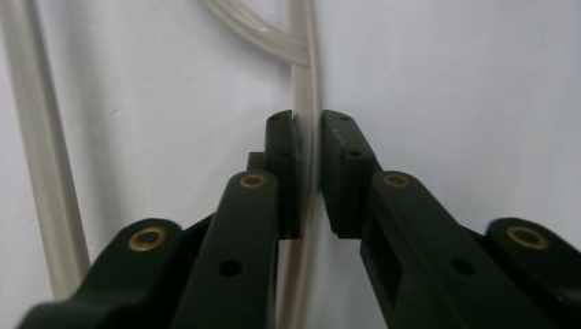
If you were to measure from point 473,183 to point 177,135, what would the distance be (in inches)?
4.37

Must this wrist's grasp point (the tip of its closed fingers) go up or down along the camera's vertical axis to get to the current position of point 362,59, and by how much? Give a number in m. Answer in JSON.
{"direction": "up", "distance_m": 0.036}

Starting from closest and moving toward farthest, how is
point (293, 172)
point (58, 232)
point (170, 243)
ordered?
point (170, 243)
point (293, 172)
point (58, 232)

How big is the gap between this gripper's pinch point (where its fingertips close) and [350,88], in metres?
0.03

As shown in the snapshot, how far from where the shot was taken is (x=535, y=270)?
0.05 m

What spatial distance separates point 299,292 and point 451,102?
0.09 meters

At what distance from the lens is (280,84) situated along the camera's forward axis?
0.11 metres

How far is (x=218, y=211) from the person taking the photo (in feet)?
0.22

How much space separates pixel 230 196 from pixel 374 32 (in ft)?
0.28

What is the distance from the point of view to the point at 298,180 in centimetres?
8.5

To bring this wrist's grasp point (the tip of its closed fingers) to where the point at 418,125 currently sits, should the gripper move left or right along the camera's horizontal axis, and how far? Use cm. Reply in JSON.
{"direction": "right", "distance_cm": 4.3}

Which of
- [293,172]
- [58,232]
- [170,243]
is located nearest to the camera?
[170,243]

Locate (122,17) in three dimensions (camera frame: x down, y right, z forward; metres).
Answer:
(-0.058, -0.066, 0.116)

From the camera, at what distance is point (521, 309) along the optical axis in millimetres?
44

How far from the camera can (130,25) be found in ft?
0.38

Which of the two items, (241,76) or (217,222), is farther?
(241,76)

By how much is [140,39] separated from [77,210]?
0.224ft

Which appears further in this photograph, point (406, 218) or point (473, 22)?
point (473, 22)

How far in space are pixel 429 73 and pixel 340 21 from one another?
0.04m

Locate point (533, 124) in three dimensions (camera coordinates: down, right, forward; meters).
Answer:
(-0.015, 0.091, 0.110)

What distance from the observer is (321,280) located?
0.339ft

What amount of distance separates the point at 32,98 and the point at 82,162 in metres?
0.03

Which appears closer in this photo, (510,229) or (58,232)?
(510,229)

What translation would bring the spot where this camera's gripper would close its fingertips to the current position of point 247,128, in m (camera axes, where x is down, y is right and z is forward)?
(-0.009, -0.021, 0.004)

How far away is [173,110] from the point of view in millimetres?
112

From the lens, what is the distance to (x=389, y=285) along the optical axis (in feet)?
0.23

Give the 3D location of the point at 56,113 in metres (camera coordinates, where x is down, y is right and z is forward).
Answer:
(-0.020, -0.088, 0.112)
